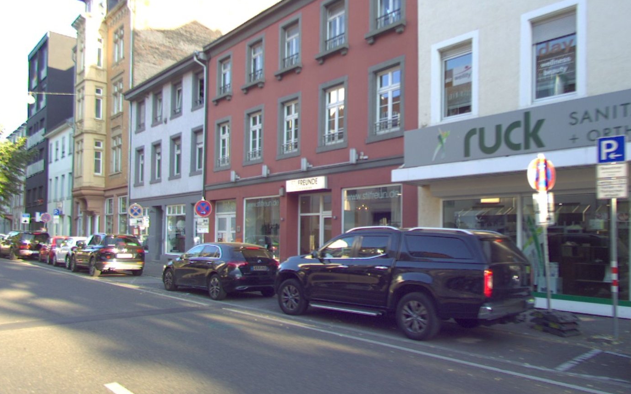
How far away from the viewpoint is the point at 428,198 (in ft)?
39.1

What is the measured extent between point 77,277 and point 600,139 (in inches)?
697

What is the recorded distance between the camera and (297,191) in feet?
52.3

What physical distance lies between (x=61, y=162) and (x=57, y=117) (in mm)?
6364

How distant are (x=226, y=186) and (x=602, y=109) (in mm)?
14894

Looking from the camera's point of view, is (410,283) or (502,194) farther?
(502,194)

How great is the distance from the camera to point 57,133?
41.3 meters

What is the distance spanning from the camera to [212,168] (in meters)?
20.8

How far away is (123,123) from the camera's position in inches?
1163

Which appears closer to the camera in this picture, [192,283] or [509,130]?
[509,130]

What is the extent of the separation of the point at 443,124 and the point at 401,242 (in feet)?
17.0

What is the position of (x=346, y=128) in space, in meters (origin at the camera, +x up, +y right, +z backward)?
(2.07, 1.00, -14.46)

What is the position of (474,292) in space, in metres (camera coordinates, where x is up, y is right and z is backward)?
(-1.31, 2.26, -6.27)

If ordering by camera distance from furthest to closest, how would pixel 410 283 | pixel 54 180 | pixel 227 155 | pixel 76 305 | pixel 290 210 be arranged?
pixel 54 180, pixel 227 155, pixel 290 210, pixel 76 305, pixel 410 283

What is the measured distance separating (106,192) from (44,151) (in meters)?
17.6

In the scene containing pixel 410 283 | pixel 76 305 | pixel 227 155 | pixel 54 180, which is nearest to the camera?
pixel 410 283

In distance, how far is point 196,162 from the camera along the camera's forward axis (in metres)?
22.6

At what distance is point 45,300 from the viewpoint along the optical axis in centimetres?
1087

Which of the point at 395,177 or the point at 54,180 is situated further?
the point at 54,180

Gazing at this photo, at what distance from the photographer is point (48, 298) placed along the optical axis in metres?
11.4

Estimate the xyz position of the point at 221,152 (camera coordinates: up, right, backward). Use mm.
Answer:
(1901, -4141, -20814)

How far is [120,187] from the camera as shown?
95.5ft

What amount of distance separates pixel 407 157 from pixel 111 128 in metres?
24.8
